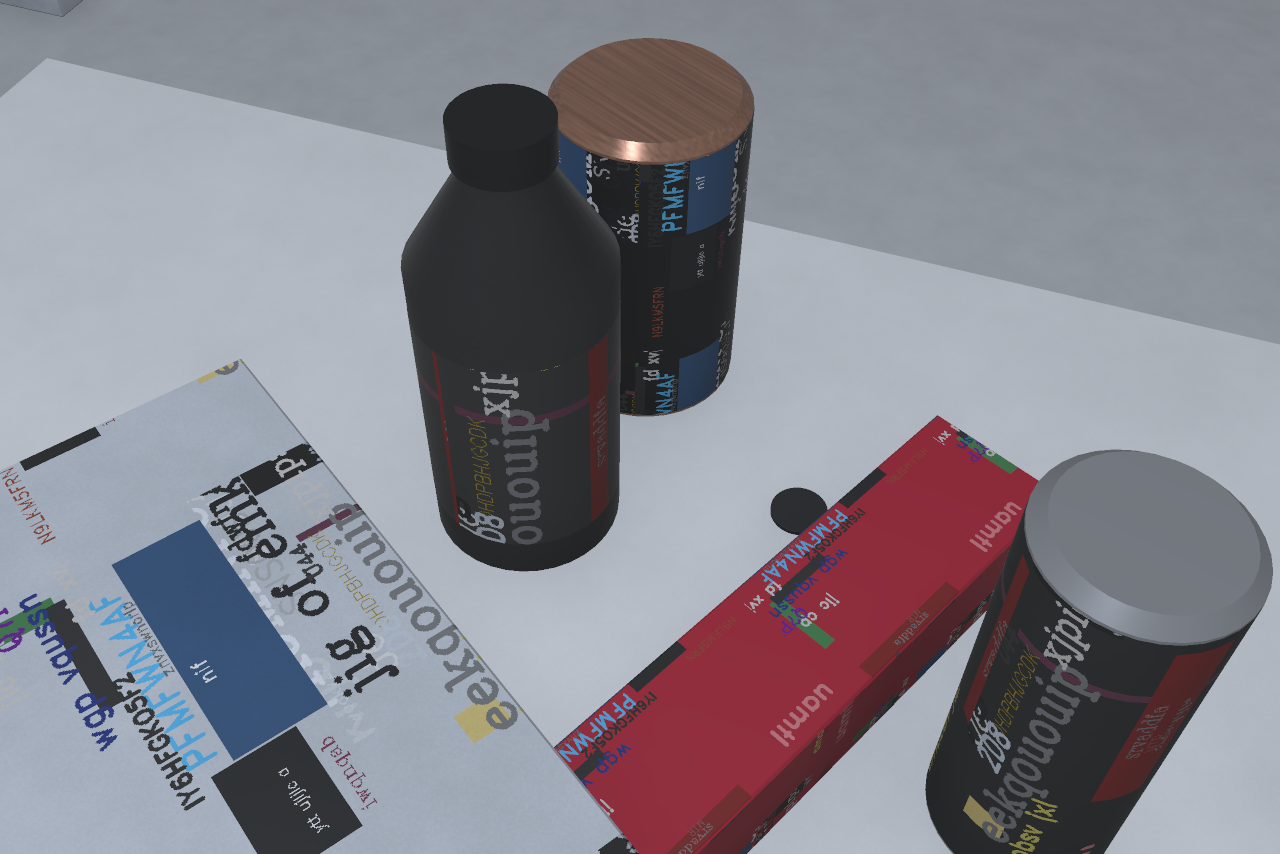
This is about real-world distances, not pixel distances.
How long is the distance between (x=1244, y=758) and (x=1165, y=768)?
0.025 meters

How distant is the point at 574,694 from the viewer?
16.16 inches

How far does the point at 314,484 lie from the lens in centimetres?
38.8

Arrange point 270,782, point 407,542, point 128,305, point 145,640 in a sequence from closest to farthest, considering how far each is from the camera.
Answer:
point 270,782
point 145,640
point 407,542
point 128,305

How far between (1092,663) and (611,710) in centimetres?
13.4

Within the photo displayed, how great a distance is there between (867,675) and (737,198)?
15.9 centimetres

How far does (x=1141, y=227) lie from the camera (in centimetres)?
158.0

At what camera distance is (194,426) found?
402 mm

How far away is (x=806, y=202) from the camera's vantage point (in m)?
1.602

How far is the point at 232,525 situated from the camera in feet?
1.237

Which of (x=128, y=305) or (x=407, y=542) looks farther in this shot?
(x=128, y=305)

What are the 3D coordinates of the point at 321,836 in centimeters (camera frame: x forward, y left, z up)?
(31.5, 7.6, -9.8)

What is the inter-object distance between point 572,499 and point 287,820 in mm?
140

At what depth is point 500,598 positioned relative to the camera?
43.4cm

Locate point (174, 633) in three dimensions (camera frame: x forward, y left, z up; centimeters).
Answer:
(35.3, 12.4, -5.5)

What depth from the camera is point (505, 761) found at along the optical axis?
1.080ft

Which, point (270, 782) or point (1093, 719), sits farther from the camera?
point (270, 782)
